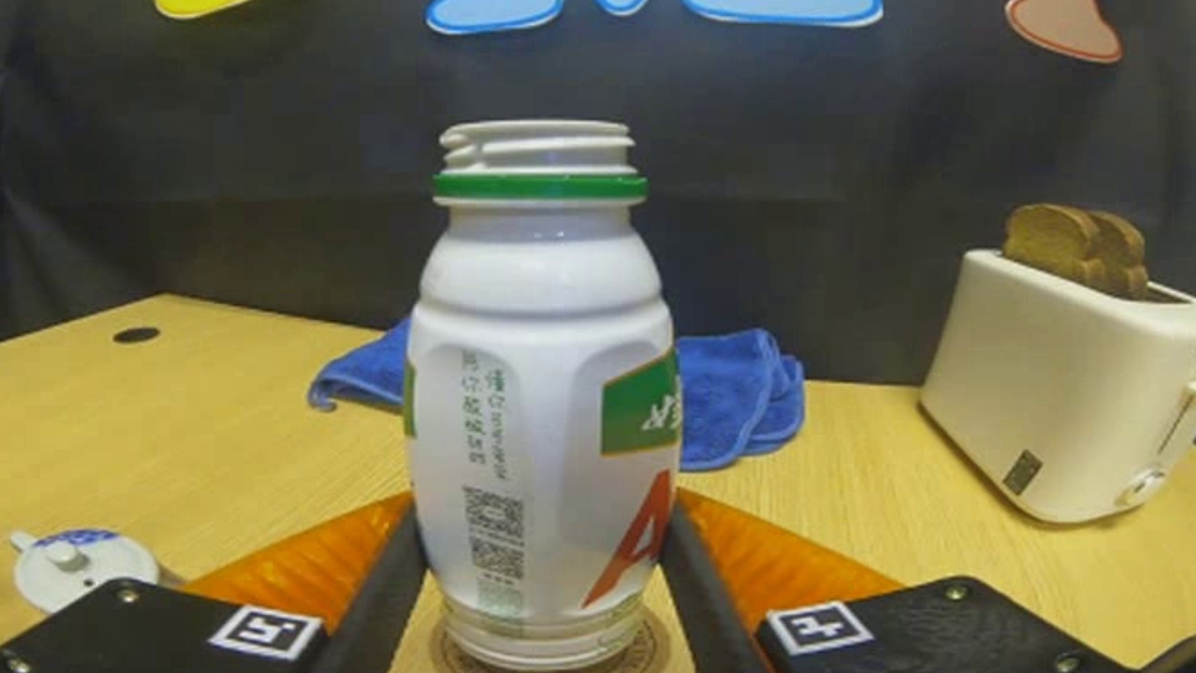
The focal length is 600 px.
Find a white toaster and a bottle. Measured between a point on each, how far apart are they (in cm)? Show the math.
White toaster: at (1022, 399), depth ≈ 23.5 cm
Bottle: at (538, 331), depth ≈ 9.7 cm
Difference in the image plane ≈ 27.1 cm
Depth difference = 23.5 − 9.7 = 13.8 cm
Total distance = √(difference in the image plane² + depth difference²) = √(27.1² + 13.8²) = 30.4 cm
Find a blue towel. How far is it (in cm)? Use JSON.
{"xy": [368, 377], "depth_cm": 38.9}
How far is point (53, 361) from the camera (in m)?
0.477
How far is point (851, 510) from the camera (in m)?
0.250
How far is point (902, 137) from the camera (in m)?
0.356
